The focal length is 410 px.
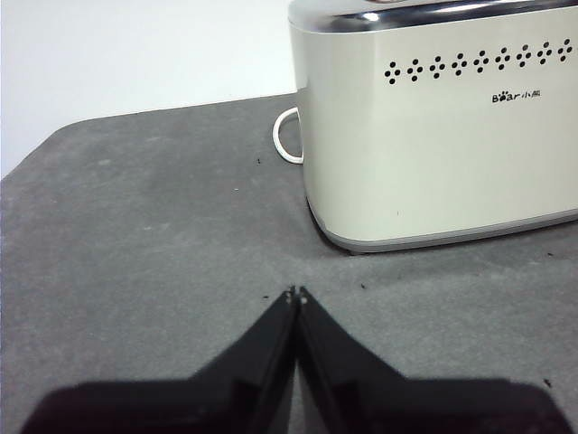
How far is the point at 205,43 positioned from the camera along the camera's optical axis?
0.703m

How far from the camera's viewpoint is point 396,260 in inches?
13.00

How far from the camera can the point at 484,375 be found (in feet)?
0.785

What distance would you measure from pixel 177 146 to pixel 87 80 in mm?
259

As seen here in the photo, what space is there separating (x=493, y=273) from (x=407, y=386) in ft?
0.929

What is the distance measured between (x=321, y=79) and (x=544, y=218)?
0.683 feet

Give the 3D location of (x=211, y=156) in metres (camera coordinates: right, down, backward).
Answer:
(-0.112, -0.081, -0.548)

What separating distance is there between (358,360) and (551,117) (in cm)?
26.0

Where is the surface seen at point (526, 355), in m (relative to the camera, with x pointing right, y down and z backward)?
(0.138, 0.083, -0.247)

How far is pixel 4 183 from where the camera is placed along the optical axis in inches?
21.68

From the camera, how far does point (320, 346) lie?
0.092 meters

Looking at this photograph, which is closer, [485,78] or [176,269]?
[485,78]

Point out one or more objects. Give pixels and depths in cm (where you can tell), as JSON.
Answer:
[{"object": "cord", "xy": [276, 137]}, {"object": "toaster", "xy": [433, 127], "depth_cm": 26.6}]

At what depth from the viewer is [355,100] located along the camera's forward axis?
25.7 cm

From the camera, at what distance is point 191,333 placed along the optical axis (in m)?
0.292

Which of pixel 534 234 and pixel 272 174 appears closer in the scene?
pixel 534 234

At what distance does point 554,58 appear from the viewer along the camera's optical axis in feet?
0.818
